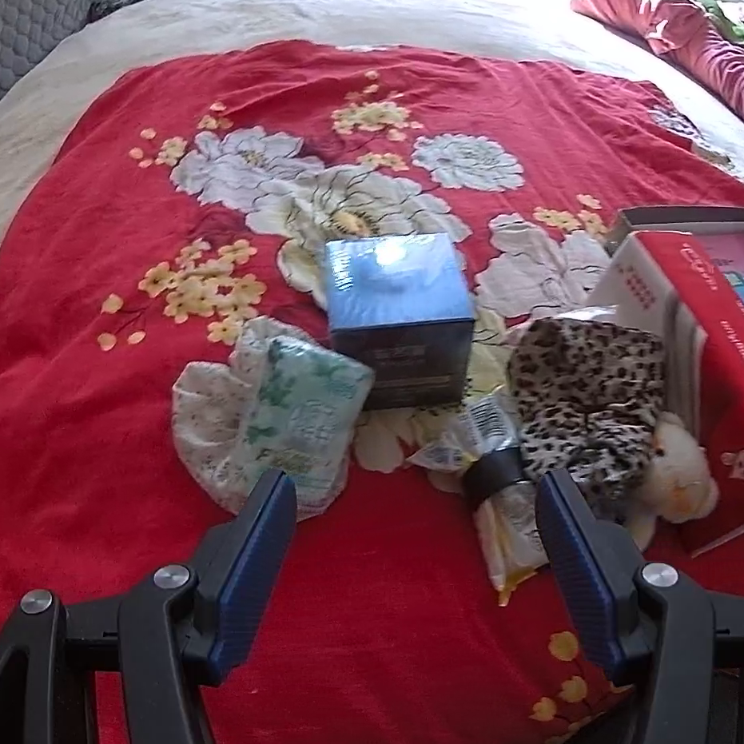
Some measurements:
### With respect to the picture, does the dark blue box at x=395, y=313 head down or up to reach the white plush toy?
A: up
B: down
B

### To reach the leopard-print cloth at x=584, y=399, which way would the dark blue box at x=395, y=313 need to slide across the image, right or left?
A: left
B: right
B

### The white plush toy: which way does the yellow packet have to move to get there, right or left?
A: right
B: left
A

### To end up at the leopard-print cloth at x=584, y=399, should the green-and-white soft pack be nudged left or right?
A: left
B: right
B

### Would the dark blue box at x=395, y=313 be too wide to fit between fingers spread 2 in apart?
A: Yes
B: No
A

